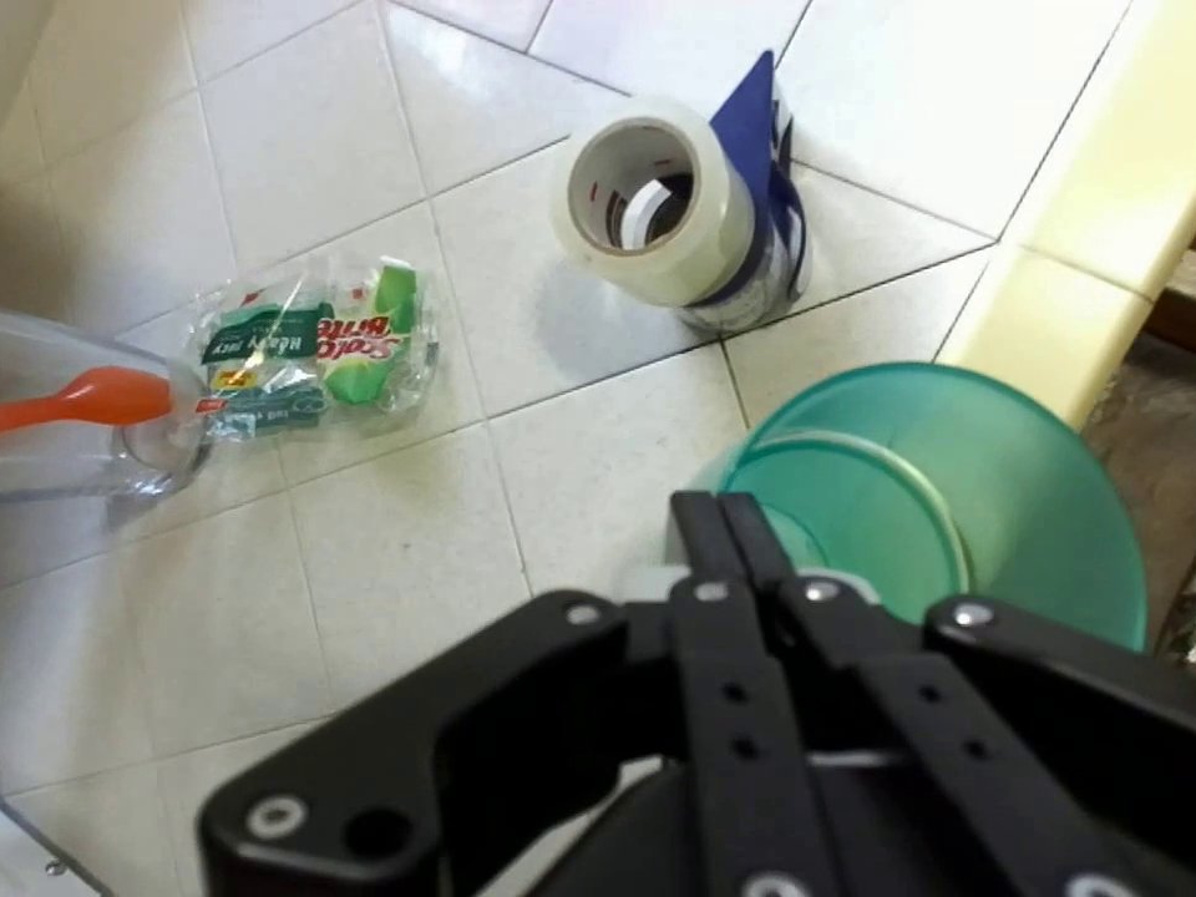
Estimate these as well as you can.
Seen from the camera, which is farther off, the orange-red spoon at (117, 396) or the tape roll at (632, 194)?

The orange-red spoon

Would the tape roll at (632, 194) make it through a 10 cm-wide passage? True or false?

True

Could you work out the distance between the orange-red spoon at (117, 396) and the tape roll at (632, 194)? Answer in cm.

25.0 cm

